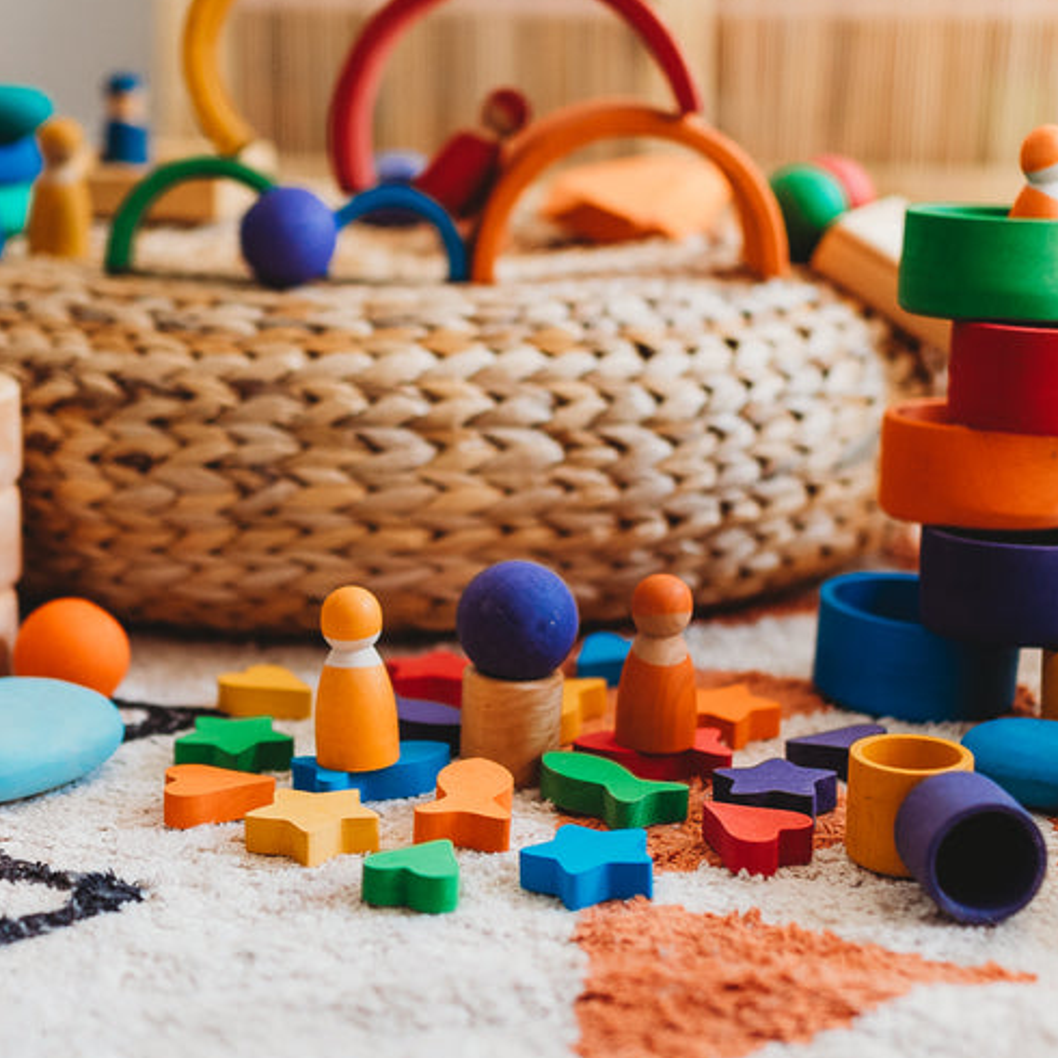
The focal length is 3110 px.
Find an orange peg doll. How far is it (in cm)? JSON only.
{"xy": [659, 672], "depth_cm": 100.8}
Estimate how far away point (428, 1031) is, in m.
0.840
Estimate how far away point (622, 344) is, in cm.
112.9
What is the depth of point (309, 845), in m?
0.935
